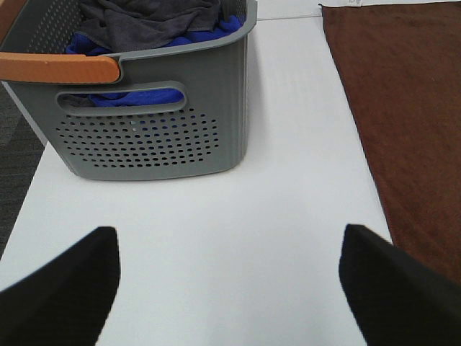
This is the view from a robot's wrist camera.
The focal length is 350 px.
What side-to-side motion aligns the claw with the orange-topped handle at column 58, row 68? In cm, please. Return JSON. Count right as positive.
Answer:
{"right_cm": -14}
Estimate how much forward motion is left before the fingertips draw level with the orange-topped handle at column 58, row 68. In cm, please. Return JSON.
Answer:
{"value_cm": 20}
How should the TCP move vertically in its camera image, up or down, to point straight at the orange-topped handle at column 58, row 68? Return JSON.
Answer:
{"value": "up"}
